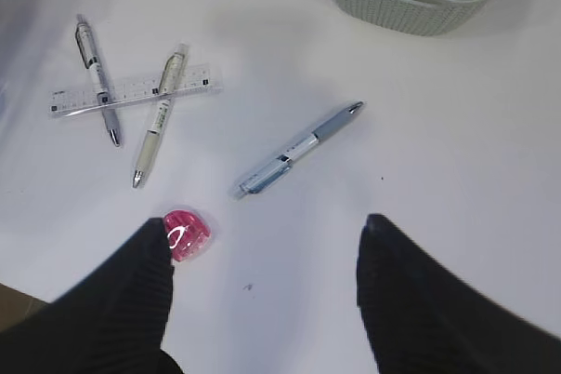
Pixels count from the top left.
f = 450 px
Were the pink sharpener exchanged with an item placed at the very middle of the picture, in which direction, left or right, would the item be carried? Left.
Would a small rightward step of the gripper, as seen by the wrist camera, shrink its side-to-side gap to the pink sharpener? No.
